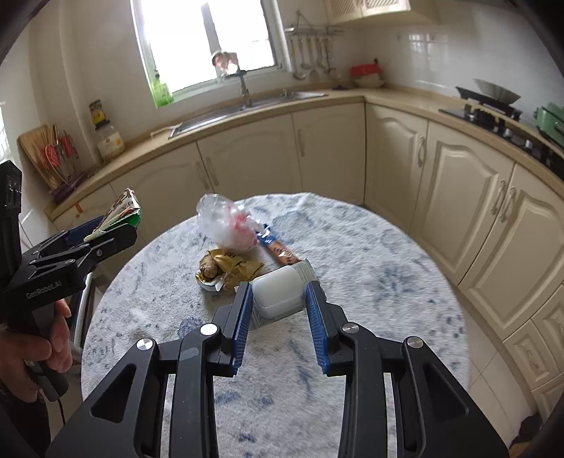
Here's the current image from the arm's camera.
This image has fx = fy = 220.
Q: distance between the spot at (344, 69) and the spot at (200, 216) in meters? 1.599
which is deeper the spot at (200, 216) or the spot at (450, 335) spot at (200, 216)
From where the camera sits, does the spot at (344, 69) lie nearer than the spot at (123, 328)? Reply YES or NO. NO.
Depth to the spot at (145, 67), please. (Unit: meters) 0.836
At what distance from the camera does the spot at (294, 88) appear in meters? 1.220
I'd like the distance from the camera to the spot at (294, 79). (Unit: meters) 1.180
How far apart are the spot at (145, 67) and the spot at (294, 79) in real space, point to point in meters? 0.961
